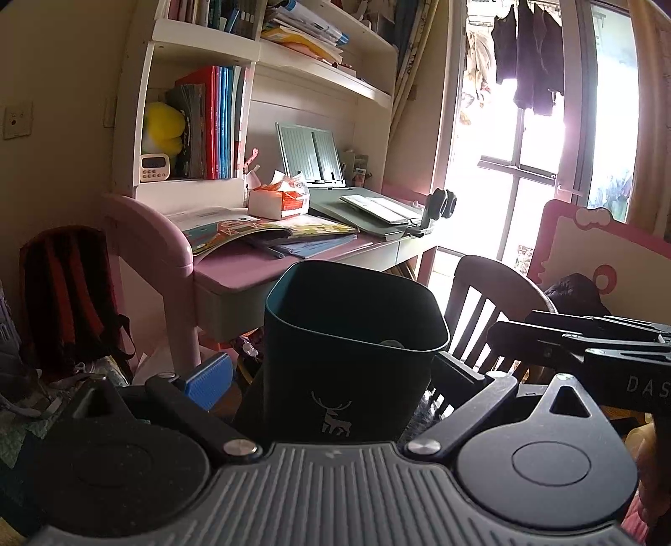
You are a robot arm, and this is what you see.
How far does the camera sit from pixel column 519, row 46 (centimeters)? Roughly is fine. 126 centimeters
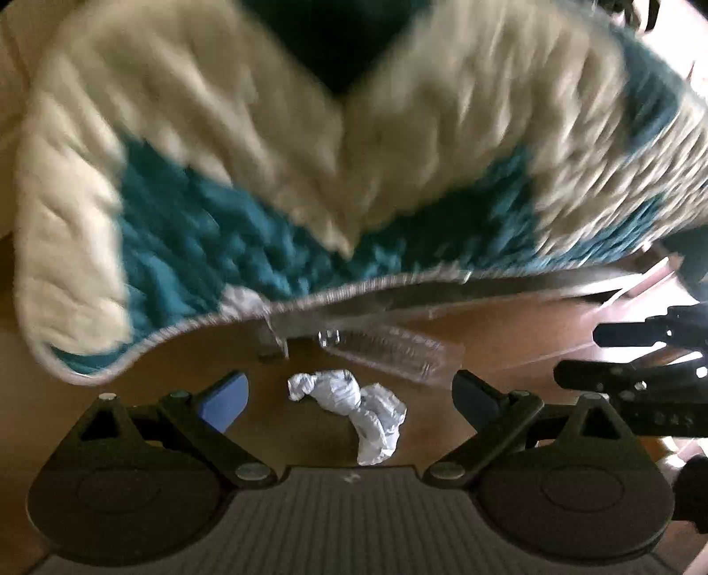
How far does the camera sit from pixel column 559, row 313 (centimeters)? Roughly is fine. 46 centimeters
